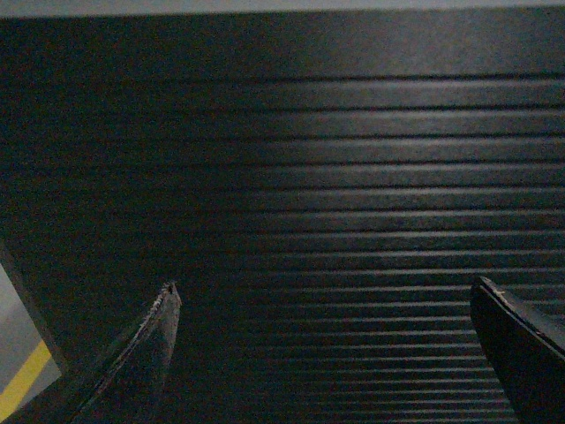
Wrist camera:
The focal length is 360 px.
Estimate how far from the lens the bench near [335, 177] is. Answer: 30.0 cm
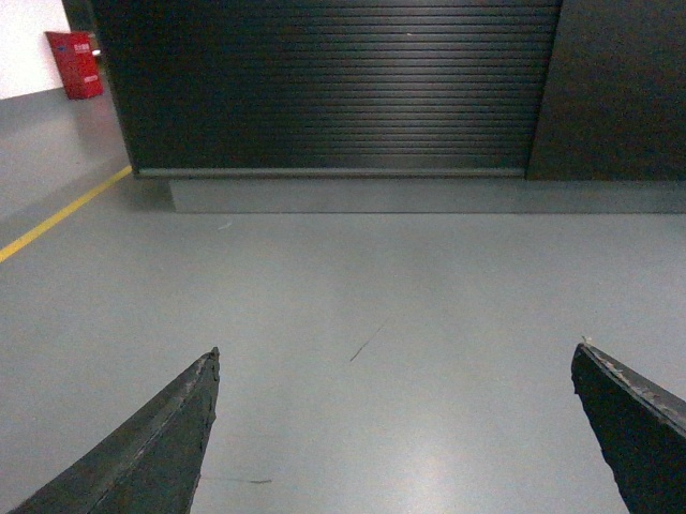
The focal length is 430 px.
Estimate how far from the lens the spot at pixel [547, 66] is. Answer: 134.5 cm
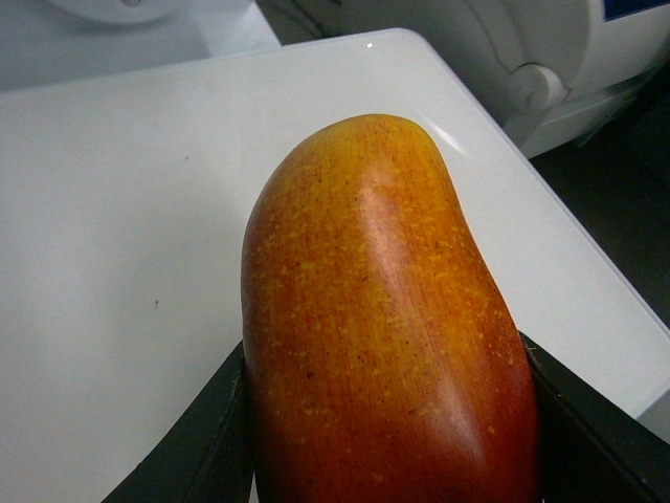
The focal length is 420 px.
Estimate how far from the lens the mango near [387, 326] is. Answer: 6.5 cm
